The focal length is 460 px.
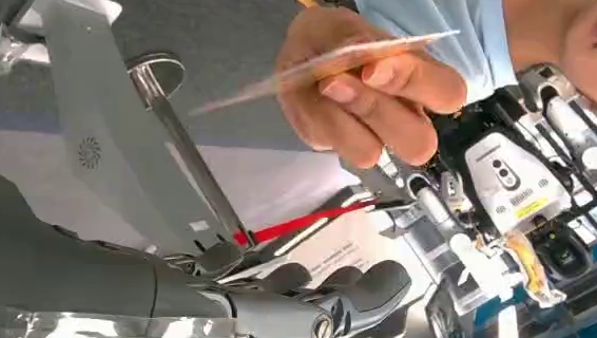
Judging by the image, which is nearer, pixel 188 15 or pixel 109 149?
pixel 109 149

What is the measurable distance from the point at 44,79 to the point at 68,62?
0.38 metres

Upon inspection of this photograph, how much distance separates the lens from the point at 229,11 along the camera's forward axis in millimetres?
1937

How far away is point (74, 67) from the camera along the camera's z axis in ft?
4.28

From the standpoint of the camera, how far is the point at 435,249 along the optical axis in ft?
17.53

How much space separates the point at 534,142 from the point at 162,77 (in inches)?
61.38

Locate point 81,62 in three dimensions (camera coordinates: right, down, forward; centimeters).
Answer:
(-63.3, -31.0, 132.4)

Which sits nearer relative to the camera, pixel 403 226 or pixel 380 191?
pixel 380 191

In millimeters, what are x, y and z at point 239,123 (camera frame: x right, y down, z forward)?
(-371, -293, 2905)

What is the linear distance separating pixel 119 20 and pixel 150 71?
0.32m

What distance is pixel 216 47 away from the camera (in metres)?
2.11

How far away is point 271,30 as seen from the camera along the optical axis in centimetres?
225.0

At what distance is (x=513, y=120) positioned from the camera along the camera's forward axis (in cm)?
179.1

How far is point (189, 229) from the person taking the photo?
1.20 m

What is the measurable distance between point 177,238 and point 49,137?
1093 mm

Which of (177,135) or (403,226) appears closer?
(177,135)

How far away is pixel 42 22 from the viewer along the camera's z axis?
1.36 meters

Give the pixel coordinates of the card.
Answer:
[324,68]
